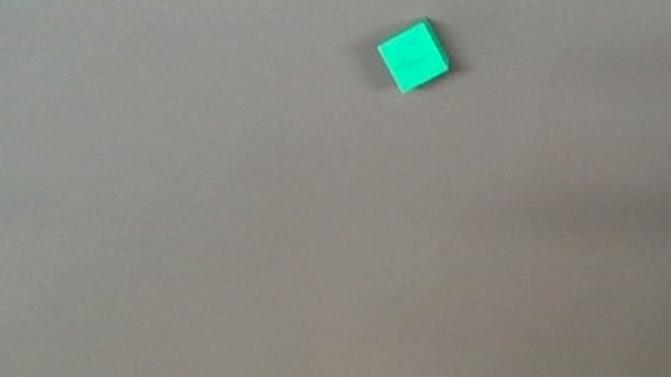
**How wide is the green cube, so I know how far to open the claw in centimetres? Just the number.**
3.7

